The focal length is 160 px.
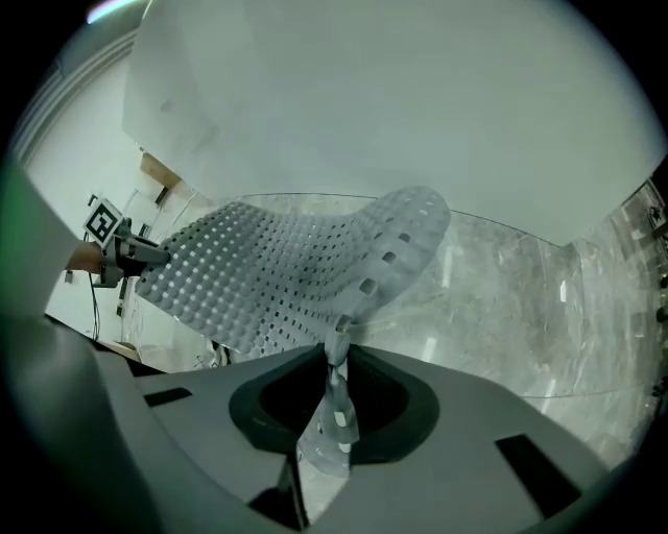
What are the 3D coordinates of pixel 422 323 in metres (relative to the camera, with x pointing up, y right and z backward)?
(-0.096, 0.146, -0.242)

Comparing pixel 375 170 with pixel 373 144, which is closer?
pixel 373 144

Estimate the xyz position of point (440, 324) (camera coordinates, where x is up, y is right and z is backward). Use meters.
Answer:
(-0.098, 0.177, -0.232)

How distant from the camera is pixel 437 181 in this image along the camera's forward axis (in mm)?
241

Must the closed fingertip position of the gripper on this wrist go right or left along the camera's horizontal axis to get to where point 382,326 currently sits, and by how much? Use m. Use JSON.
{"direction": "right", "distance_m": 0.087}

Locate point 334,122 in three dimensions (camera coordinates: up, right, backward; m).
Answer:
(0.243, -0.004, -0.208)

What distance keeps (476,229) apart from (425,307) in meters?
0.20

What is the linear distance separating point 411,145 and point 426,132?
0.03m

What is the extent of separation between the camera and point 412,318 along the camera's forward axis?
24.9 centimetres

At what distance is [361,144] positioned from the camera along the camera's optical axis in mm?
234

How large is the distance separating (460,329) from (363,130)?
1.215ft

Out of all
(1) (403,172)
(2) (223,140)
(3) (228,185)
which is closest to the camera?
(1) (403,172)

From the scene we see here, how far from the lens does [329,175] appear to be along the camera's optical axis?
33.2cm

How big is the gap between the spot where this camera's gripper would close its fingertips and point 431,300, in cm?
22.2

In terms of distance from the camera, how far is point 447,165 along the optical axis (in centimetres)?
20.3

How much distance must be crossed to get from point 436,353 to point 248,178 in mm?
657

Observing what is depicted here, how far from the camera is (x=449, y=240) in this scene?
0.27 metres

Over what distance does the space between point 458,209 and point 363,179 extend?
212 mm

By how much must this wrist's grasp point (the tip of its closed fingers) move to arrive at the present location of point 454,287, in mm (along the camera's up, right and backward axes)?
(18, 216, -135)

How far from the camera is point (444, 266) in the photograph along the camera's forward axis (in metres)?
0.26

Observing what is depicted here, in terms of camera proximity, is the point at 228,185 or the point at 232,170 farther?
the point at 228,185

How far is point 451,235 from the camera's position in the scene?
269 mm

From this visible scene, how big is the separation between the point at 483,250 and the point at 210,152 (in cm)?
75.2

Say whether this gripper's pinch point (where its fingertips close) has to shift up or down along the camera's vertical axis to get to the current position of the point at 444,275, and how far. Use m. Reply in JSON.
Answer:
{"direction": "up", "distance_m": 0.038}

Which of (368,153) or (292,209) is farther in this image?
(292,209)

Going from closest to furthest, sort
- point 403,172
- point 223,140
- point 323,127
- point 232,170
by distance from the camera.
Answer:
point 323,127, point 403,172, point 223,140, point 232,170

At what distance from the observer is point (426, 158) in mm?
210
